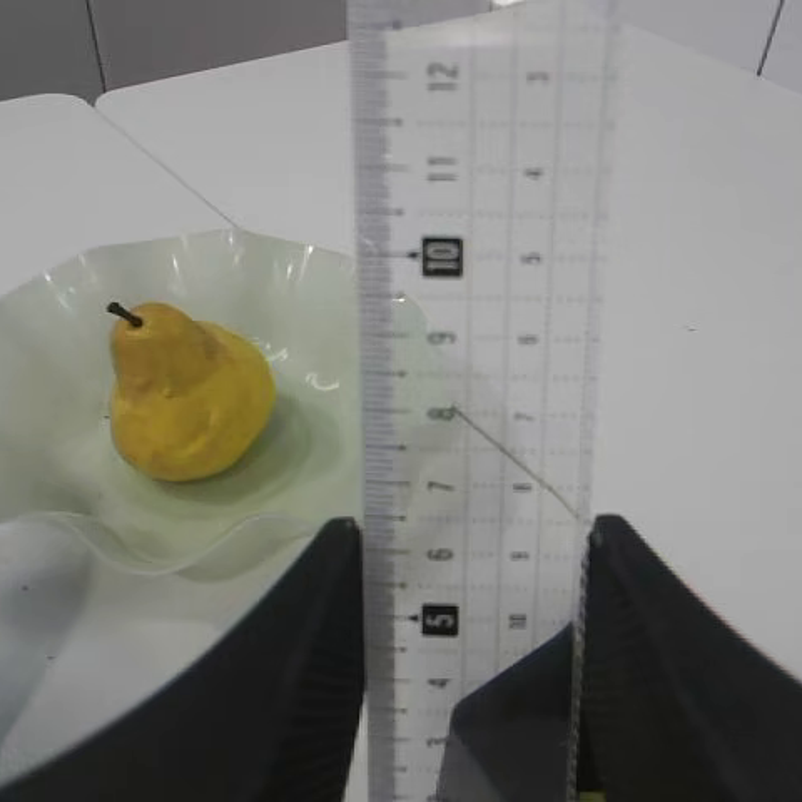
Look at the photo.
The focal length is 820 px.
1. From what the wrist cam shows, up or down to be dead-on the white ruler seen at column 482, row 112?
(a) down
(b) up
(b) up
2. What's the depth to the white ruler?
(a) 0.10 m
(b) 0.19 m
(a) 0.10 m
